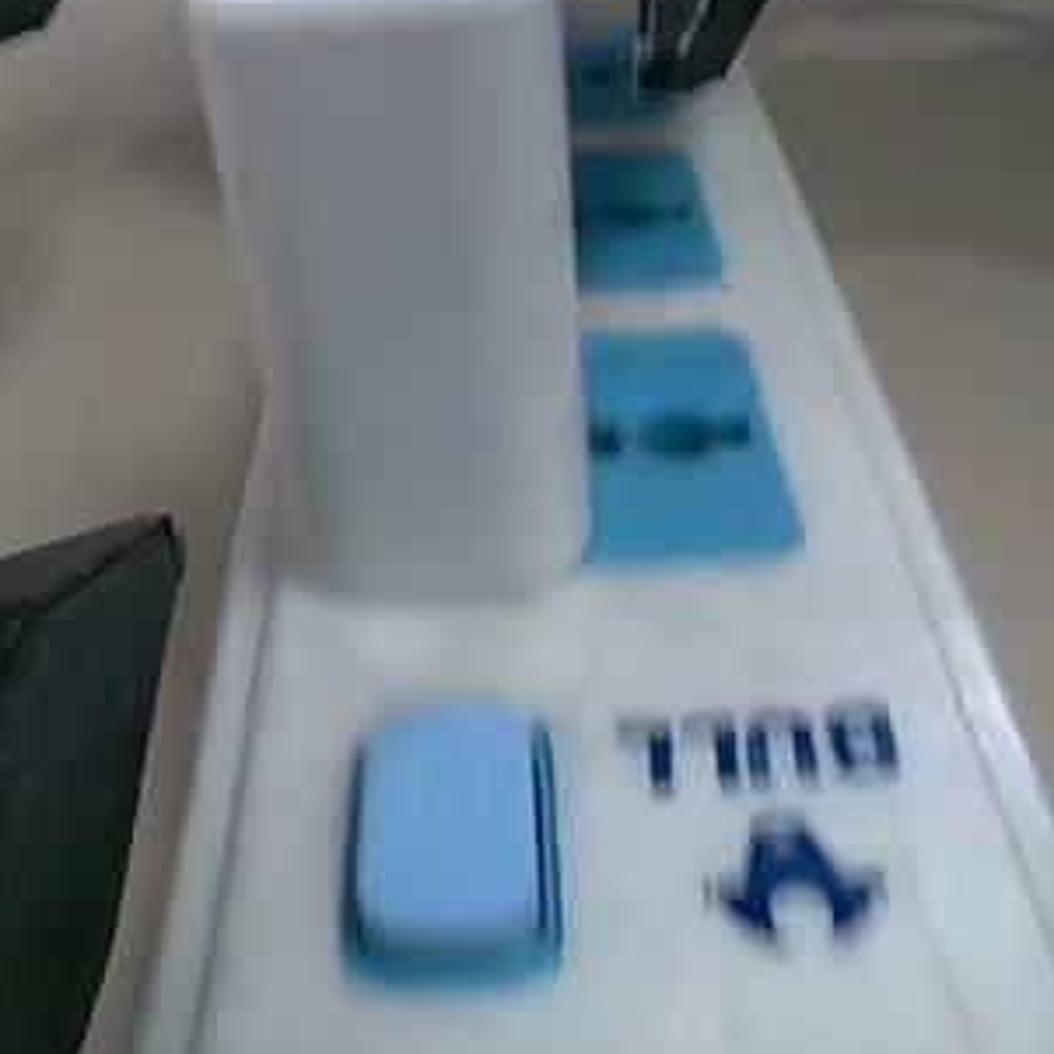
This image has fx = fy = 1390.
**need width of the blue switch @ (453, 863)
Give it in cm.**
1.3 centimeters

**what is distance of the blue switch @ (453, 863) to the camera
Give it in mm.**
89 millimeters

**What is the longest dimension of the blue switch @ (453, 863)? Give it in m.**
0.019 meters

